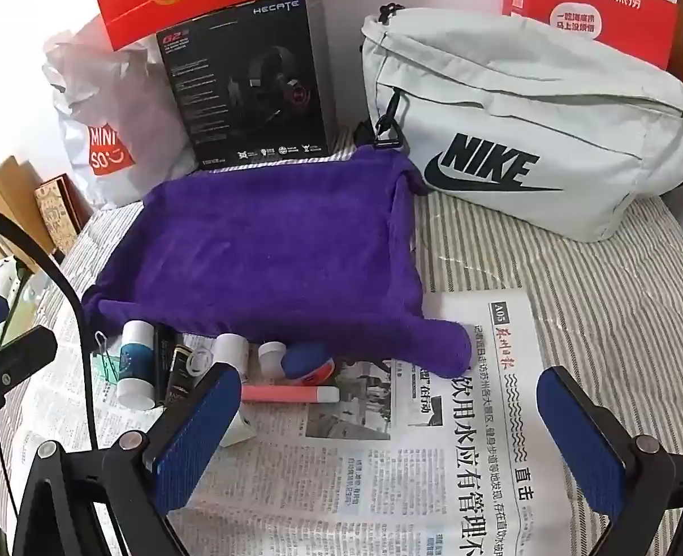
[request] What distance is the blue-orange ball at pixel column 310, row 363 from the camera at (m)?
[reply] approximately 0.234 metres
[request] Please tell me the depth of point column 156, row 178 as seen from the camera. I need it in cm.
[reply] approximately 46.5 centimetres
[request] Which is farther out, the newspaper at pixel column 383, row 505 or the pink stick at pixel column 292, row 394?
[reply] the pink stick
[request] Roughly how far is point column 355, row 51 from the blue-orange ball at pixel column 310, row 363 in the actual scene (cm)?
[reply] approximately 42.2 centimetres
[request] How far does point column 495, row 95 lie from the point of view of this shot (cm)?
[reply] approximately 27.4 centimetres
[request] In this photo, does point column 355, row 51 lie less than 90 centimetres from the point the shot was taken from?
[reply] yep
